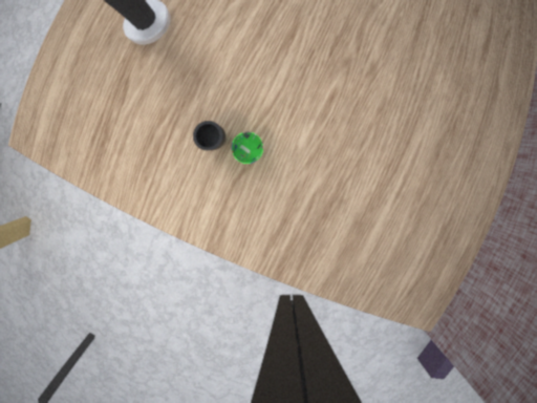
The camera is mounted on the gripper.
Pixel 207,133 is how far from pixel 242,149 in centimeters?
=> 6.7 centimetres
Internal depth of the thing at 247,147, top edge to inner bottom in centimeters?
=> 2.6 centimetres
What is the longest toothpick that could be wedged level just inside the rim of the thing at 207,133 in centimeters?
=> 3.7 centimetres
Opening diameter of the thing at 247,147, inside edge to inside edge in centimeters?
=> 4.9 centimetres
